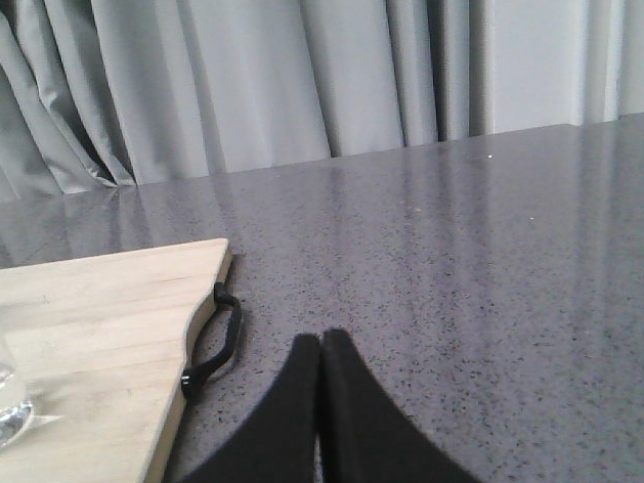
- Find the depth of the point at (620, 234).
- 37.5 centimetres
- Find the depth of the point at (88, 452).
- 21.2 centimetres
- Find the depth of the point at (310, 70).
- 70.6 centimetres
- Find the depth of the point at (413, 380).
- 25.4 centimetres
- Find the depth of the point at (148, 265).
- 40.1 centimetres
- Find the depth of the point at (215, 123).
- 75.1 centimetres
